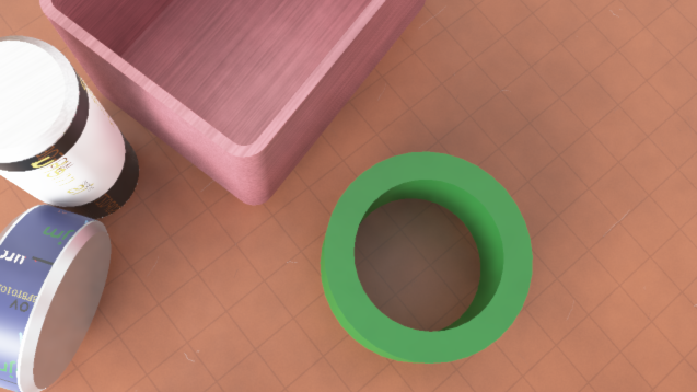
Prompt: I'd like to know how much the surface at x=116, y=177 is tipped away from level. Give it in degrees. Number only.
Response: 90

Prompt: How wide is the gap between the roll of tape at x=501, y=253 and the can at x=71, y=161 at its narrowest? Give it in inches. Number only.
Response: 4

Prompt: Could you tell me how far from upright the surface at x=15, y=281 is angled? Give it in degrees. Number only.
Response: 85

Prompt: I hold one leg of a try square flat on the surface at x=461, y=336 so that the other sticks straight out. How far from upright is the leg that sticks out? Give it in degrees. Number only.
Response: 0

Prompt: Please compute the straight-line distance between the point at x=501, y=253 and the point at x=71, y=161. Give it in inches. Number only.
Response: 8

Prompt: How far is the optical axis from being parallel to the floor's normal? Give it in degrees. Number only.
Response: 13

